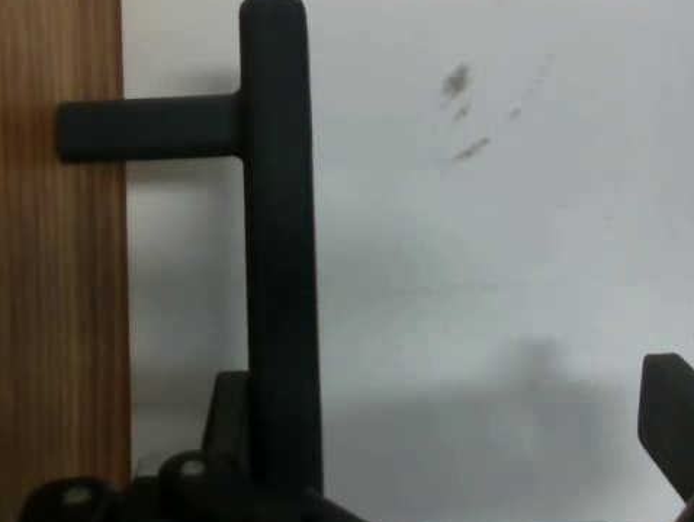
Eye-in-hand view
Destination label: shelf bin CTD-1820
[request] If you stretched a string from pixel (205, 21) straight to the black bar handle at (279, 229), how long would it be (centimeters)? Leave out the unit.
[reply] 10.2
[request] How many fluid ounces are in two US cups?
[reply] Two US cups hold 16 US fluid ounces.
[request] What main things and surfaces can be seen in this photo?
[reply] Black bar handle, white surface, wood-grain strip, dark gripper parts
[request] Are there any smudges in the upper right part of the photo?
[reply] Yes, a few dark ones
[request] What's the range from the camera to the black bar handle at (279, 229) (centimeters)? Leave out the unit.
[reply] 18.5
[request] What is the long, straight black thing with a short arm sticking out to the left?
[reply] A bar handle
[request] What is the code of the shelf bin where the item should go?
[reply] CTD-1820
